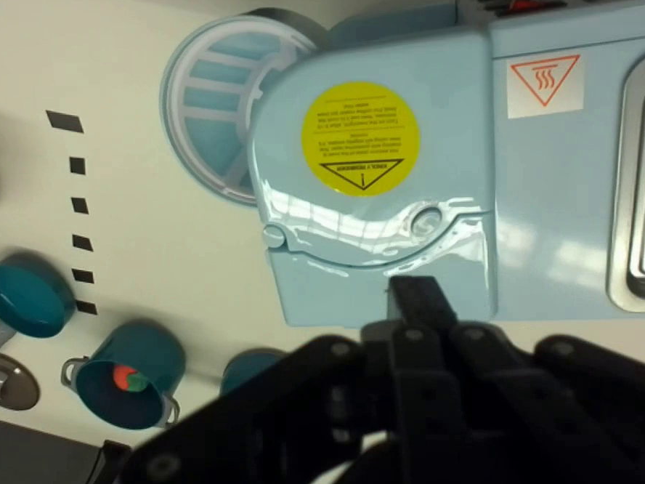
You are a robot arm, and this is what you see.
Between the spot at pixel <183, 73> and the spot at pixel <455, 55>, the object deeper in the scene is the spot at pixel <183, 73>.
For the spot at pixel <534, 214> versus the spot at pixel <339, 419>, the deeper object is the spot at pixel <534, 214>.
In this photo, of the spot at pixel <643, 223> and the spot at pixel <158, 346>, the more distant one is the spot at pixel <158, 346>.
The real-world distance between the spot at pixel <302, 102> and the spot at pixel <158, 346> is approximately 464 mm.
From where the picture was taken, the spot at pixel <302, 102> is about 284 mm away.
